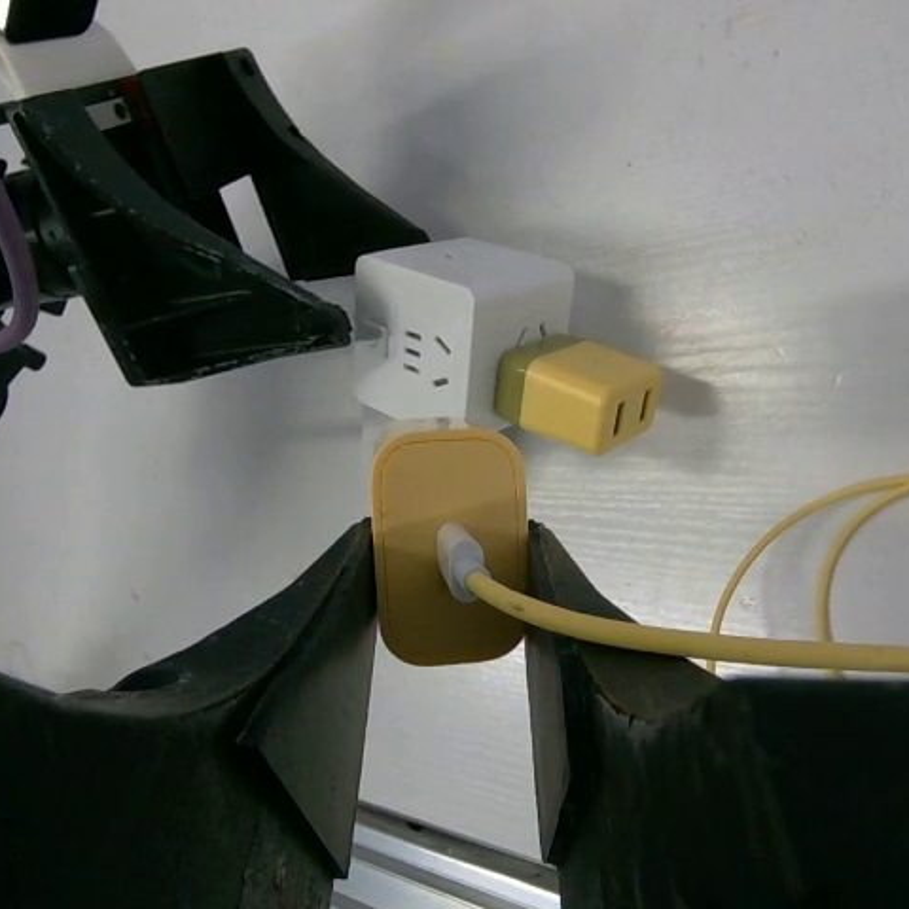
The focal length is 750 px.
The span of the yellow boxy plastic plug seen at (x=570, y=389) from edge to edge is 6 cm.
The white socket block seen at (x=445, y=307) and the yellow boxy plastic plug seen at (x=570, y=389) are 5 cm apart.
The yellow boxy plastic plug seen at (x=570, y=389) is at a depth of 24 cm.
